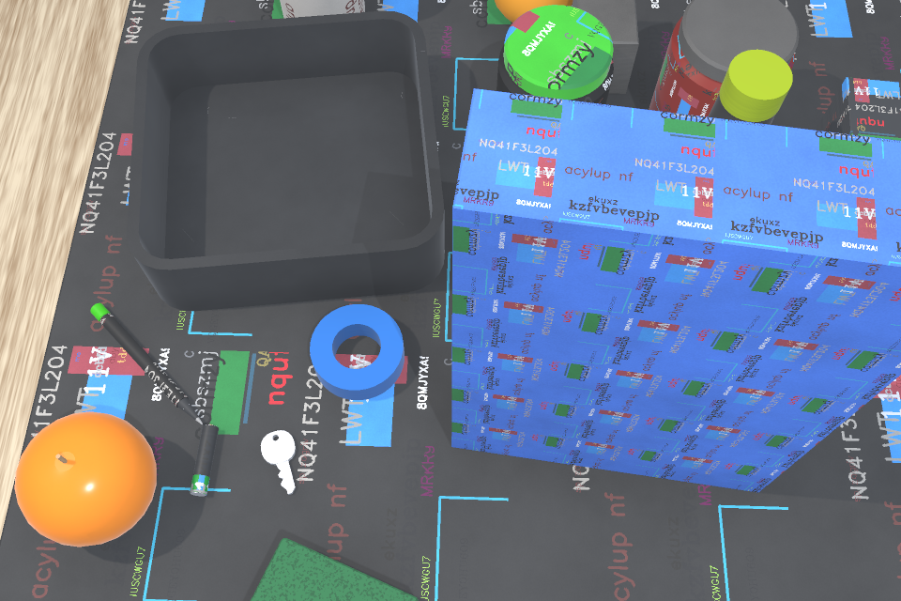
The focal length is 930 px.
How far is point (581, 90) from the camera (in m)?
0.599
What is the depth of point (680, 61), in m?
0.616
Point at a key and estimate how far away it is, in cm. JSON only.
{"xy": [281, 455], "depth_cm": 59.2}
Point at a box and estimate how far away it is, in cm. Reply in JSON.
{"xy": [668, 287], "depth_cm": 36.2}
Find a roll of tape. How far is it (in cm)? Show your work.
Location: (345, 329)
Edge pixels: (357, 304), (357, 399)
Size in pixels = 399 − 304 = 95 px
True size ≈ 6.4 cm
Depth = focal length × true size ÷ size in pixels = 930 × 6.4 ÷ 95 = 62.7 cm
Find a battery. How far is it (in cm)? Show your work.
Location: (204, 460)
Edge pixels: (198, 495), (210, 424)
Size in pixels = √((210 − 198)² + (495 − 424)²) = 72 px
True size ≈ 4.5 cm
Depth = focal length × true size ÷ size in pixels = 930 × 4.5 ÷ 72 = 58.1 cm
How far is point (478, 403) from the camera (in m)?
0.515
